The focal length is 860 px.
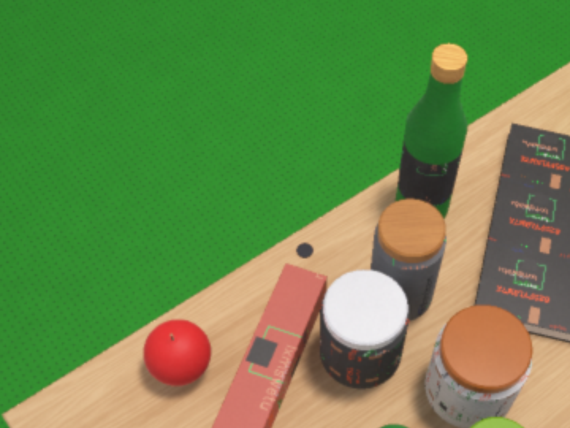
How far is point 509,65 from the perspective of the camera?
7.473 feet

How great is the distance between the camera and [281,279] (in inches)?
33.75

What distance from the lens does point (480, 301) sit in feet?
2.815

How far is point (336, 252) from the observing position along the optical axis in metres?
0.918

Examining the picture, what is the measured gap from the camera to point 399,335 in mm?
768

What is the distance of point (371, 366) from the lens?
2.563 feet

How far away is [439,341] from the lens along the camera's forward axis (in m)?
0.763

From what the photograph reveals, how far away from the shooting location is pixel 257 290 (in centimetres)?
89.6
